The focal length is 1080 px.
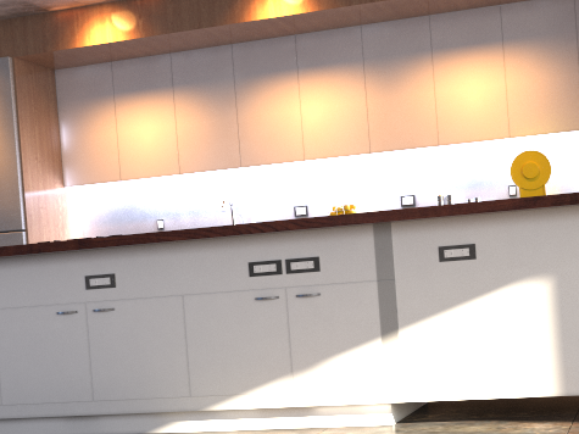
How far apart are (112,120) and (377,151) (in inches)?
81.6

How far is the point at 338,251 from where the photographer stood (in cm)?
487

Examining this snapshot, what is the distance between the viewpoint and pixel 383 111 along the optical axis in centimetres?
757

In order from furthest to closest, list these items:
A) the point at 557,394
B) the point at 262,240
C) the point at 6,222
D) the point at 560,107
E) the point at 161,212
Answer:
the point at 161,212
the point at 6,222
the point at 560,107
the point at 262,240
the point at 557,394

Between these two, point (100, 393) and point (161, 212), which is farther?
point (161, 212)

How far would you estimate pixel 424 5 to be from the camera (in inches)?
284

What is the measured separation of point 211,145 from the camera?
7.98m

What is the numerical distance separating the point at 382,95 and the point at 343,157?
0.52 m

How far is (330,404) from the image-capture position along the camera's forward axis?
486 centimetres

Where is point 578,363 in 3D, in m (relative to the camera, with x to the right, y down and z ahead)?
(1.23, 0.62, 4.51)

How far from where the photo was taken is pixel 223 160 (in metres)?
7.94

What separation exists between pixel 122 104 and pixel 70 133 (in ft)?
1.60

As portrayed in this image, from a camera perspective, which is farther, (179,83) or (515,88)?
(179,83)

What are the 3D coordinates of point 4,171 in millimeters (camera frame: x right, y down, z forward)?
(-2037, -321, 7842)

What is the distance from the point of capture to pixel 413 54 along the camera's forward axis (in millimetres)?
7514

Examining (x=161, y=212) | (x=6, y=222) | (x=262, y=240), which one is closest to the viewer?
(x=262, y=240)

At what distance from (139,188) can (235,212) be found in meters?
0.82

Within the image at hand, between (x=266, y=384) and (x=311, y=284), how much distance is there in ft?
1.69

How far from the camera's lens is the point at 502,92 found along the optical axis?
7.30m

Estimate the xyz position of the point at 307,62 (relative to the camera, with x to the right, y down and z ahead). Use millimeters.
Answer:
(131, -1088, 7759)

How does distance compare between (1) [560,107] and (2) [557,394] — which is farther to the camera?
(1) [560,107]

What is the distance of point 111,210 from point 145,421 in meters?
3.50

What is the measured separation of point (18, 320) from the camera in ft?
17.7
